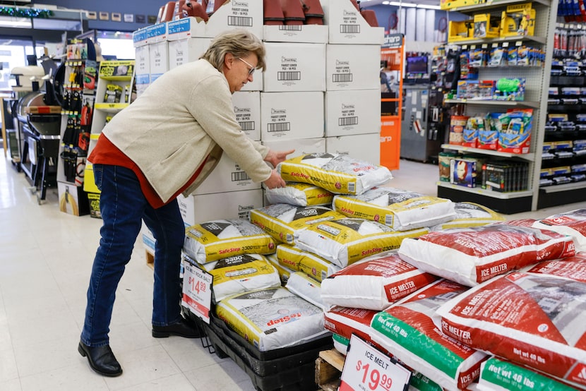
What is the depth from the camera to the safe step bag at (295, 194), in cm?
287.1
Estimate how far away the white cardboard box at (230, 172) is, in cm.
296.1
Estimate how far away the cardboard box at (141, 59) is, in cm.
344.3
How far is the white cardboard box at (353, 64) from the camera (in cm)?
328.9
